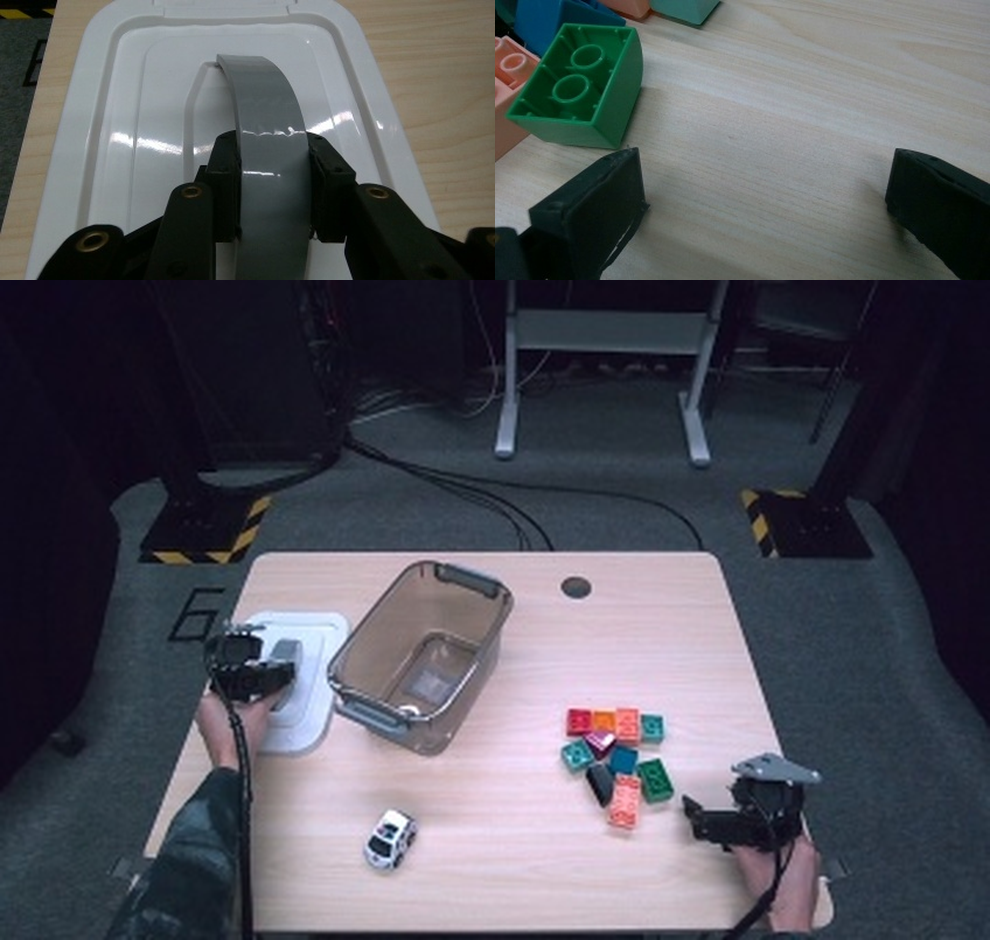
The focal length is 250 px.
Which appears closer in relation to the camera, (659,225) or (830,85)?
(659,225)

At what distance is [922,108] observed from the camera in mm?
116

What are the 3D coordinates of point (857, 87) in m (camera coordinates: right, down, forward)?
(0.056, -0.026, 0.123)

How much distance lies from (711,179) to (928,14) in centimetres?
15.7

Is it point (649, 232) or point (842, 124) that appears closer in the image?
point (649, 232)

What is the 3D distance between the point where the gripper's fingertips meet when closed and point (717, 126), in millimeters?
23

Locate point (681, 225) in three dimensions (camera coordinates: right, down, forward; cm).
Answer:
(-2.2, 3.2, 9.4)

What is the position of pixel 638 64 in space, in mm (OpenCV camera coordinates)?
(-47, -34, 113)

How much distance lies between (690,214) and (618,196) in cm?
3.3

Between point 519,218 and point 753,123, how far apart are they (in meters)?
0.098

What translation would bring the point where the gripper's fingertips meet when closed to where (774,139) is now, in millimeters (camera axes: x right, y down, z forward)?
(5, -7, -3)

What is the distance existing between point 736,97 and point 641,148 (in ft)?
0.158

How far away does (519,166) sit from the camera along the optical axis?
0.343ft

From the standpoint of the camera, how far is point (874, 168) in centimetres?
10.3

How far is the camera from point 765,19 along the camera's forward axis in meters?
0.145

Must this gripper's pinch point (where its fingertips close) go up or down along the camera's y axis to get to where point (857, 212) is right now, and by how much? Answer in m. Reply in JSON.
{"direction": "down", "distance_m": 0.021}

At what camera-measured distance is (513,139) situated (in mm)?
107

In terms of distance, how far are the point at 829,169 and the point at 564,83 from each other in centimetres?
11.0

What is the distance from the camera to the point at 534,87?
3.72 inches

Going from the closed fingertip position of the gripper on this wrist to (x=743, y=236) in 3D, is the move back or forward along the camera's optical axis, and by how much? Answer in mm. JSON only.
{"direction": "back", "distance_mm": 21}

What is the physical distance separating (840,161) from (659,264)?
0.080m

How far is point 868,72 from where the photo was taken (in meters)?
0.127

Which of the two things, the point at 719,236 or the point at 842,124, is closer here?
the point at 719,236

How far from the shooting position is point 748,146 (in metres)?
0.108

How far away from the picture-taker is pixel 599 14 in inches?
4.79
